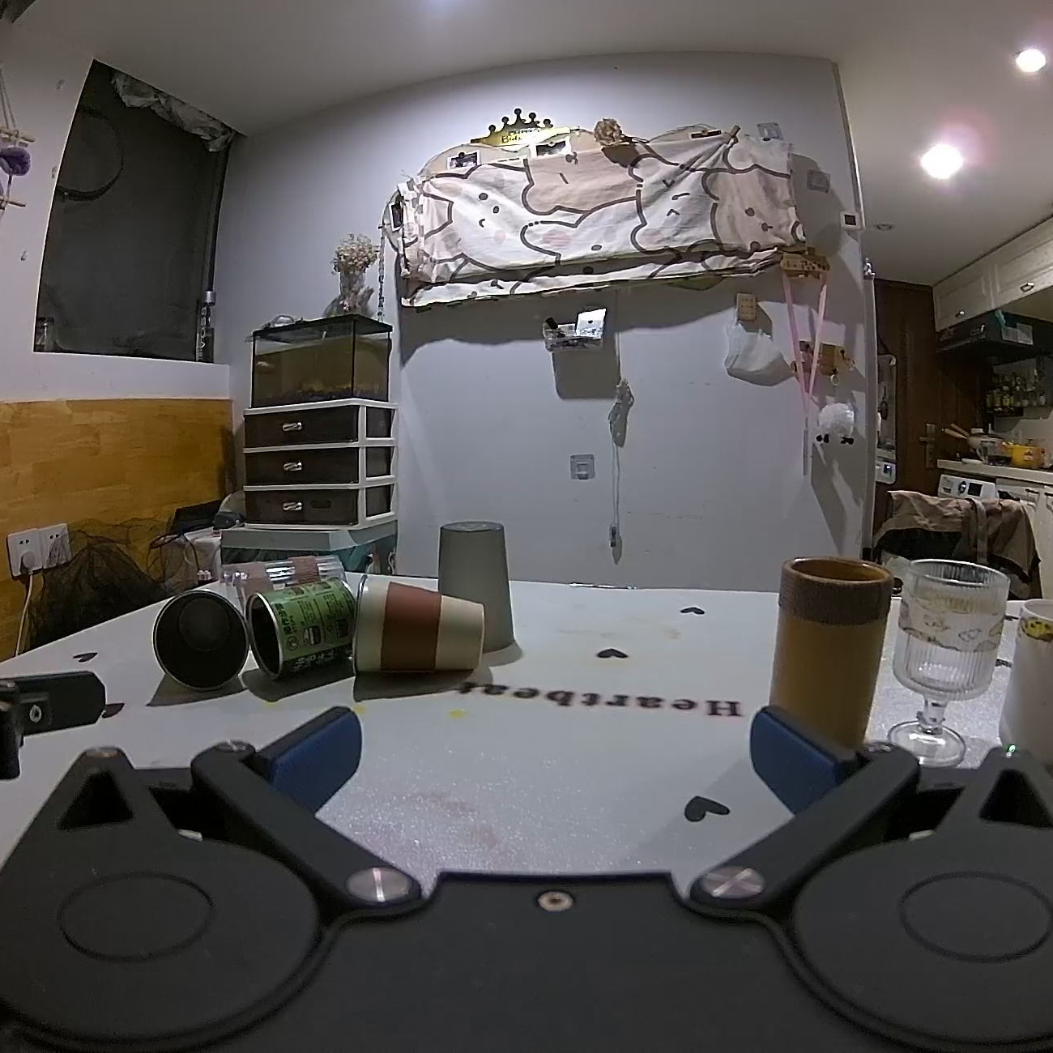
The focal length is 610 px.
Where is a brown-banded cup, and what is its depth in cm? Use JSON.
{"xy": [419, 626], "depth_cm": 46.9}
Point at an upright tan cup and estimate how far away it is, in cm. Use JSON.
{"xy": [832, 649], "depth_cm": 32.1}
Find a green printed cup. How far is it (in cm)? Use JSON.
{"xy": [301, 628], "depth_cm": 45.8}
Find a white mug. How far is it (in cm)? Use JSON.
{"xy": [1050, 673], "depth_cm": 27.6}
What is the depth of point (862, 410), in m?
1.21
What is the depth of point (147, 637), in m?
0.55
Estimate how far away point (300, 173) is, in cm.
136.3
